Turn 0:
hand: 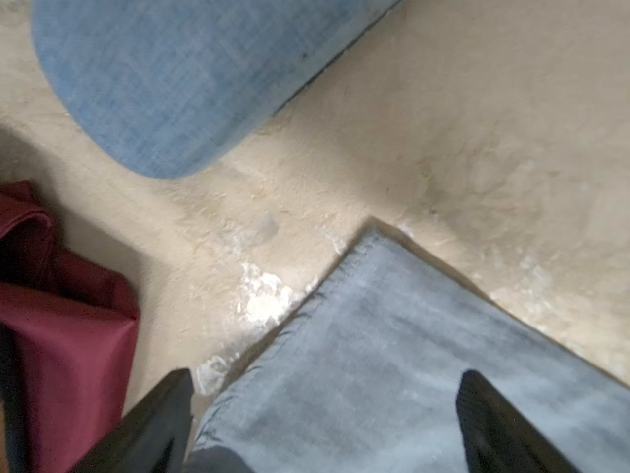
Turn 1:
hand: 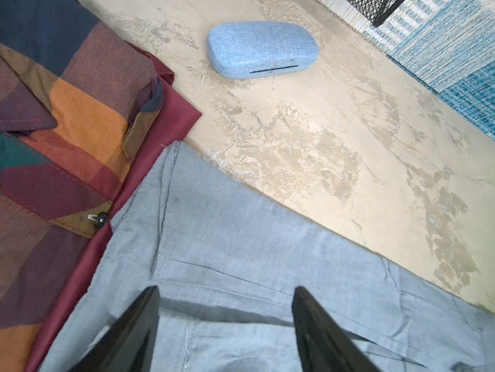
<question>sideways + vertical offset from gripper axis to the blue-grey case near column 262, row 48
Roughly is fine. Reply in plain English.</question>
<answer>5 centimeters to the right and 11 centimeters up in the tool frame.</answer>
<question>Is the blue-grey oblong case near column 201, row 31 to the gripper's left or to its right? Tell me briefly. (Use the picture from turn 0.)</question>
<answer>Left!</answer>
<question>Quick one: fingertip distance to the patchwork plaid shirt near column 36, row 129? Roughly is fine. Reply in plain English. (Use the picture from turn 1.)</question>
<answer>About 15 centimeters from the patchwork plaid shirt near column 36, row 129.</answer>
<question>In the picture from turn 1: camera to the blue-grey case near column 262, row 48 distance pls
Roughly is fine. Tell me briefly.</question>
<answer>25 centimeters or so.</answer>
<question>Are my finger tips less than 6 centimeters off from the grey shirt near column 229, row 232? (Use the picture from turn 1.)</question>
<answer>No</answer>
